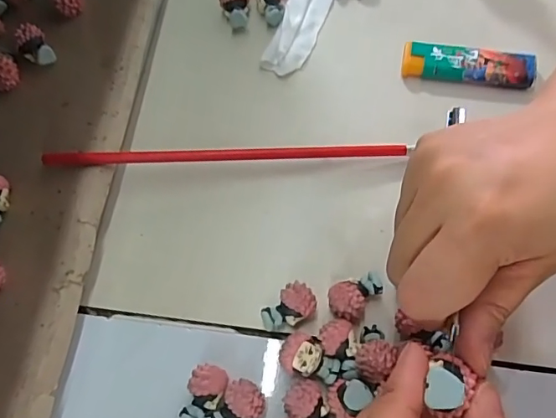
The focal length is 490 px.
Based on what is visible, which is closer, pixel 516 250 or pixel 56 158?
pixel 516 250

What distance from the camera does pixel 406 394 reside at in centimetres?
14.8

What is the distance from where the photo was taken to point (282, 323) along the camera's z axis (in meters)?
0.246

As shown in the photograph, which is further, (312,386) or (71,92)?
(71,92)

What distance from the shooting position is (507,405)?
0.240m

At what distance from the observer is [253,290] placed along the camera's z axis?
26.4cm

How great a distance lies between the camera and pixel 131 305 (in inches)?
10.43

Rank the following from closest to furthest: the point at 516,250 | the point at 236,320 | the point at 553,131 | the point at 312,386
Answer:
the point at 516,250
the point at 553,131
the point at 312,386
the point at 236,320

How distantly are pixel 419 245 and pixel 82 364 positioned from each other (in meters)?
0.183

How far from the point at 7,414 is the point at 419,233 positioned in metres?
0.208

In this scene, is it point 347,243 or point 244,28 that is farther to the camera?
point 244,28

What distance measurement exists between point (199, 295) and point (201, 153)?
7.9cm

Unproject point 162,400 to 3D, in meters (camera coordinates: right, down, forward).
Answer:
(-0.058, 0.096, 0.242)

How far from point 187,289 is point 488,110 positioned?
21.0 cm

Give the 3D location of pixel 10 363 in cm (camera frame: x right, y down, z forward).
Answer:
(-13.2, 7.6, 23.9)

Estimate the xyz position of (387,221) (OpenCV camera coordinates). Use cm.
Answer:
(6.2, 0.7, 27.4)

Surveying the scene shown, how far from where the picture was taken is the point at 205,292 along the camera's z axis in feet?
0.875

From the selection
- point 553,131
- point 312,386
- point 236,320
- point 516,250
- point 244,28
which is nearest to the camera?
point 516,250

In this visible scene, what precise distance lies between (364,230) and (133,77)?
16.7cm

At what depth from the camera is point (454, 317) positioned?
6.36 inches

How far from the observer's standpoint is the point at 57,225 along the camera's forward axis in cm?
26.5

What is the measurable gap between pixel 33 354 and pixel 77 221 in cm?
7.1

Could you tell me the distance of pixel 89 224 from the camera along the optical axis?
0.265 m
